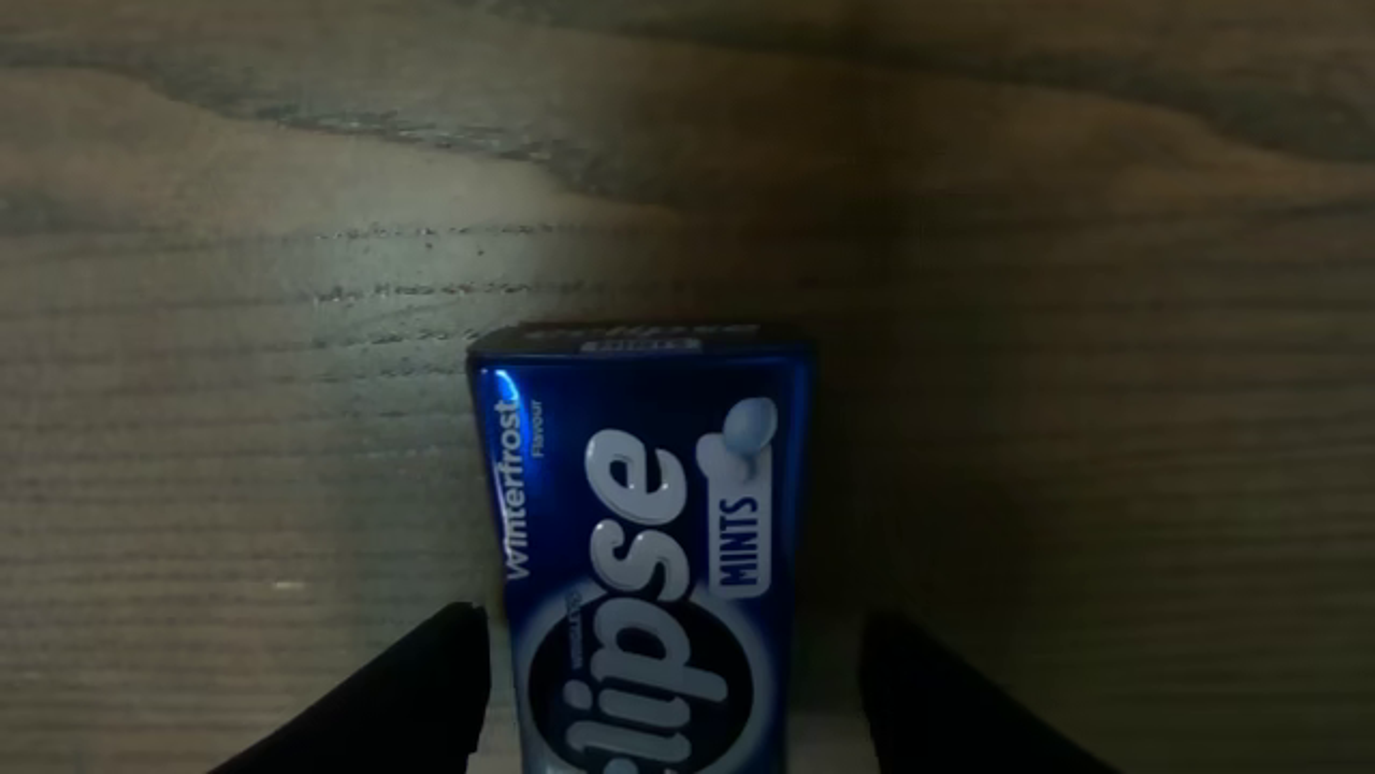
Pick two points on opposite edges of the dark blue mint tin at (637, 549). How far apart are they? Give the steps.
True size: about 3.2 cm
Endpoints: (503, 549), (793, 549)
Size in pixels = 793 - 503 = 290 px
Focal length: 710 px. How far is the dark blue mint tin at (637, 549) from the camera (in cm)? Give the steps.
Depth = focal length * true size / size in pixels = 710 * 3.2 / 290 = 7.8 cm
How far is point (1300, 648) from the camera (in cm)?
10.8
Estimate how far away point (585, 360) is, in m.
0.073
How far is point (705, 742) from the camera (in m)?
0.082
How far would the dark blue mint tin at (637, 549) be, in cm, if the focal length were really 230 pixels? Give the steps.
Depth = focal length * true size / size in pixels = 230 * 3.2 / 290 = 2.5 cm
